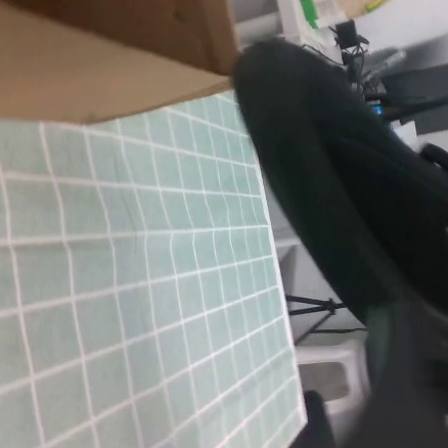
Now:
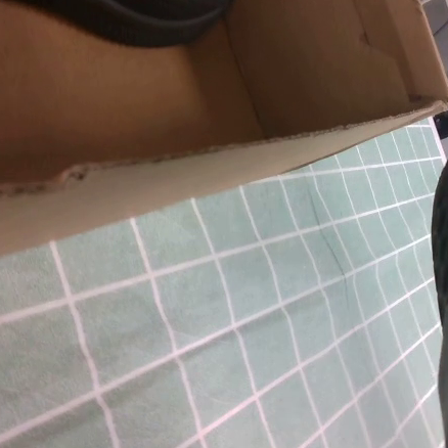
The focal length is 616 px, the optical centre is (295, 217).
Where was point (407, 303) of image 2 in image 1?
[196, 278]
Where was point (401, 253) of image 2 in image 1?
[199, 233]
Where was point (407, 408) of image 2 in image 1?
[178, 367]
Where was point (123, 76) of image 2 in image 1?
out of view
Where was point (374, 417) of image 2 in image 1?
[143, 366]
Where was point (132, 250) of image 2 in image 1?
out of view
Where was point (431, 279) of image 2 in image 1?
[225, 266]
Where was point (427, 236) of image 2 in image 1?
[227, 228]
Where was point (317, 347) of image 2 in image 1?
[95, 288]
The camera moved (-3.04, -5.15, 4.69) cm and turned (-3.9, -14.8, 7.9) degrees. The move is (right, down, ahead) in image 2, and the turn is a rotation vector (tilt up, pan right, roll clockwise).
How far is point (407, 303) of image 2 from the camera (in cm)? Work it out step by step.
Match in image 1: (196, 278)
Lens distortion: small
With the camera's turn undone = (196, 278) rotated by (3.9, 14.8, -7.9) degrees = (362, 237)
Shift in y = 237 - 303 = -66 px
Pixels from centre = 237 - 217 = 20 px
Depth = (focal length * move down - pixels from centre * move ahead) / shift = (616 * (-5.15) - 20 * 4.69) / (-66) = (-3172.4 - 93.8) / (-66) = -3266.2 / (-66) = 49.5 cm
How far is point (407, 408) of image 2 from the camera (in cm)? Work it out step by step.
Match in image 1: (178, 367)
Lens distortion: small
With the camera's turn undone = (178, 367) rotated by (3.9, 14.8, -7.9) degrees = (357, 325)
Shift in y = 325 - 408 = -83 px
Pixels from centre = 325 - 217 = 108 px
Depth = (focal length * move down - pixels from centre * move ahead) / shift = (616 * (-5.15) - 108 * 4.69) / (-83) = (-3172.4 - 506.52) / (-83) = -3678.92 / (-83) = 44.3 cm
